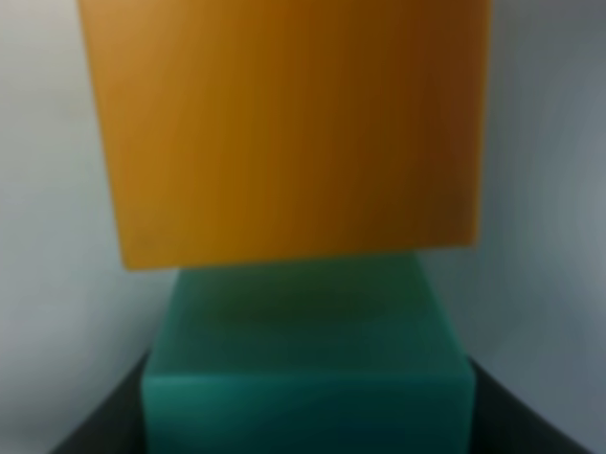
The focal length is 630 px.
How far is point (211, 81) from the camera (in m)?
0.068
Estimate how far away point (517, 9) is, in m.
0.104
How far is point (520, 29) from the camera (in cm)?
10.5
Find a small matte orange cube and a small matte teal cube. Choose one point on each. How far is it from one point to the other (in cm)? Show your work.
Small matte orange cube: pixel (290, 97), depth ≈ 7.0 cm
Small matte teal cube: pixel (335, 355), depth ≈ 8.7 cm
Difference across the image ≈ 3.3 cm
Depth difference = 8.7 − 7.0 = 1.7 cm
Total distance = √(difference across the image² + depth difference²) = √(3.3² + 1.7²) = 3.7 cm
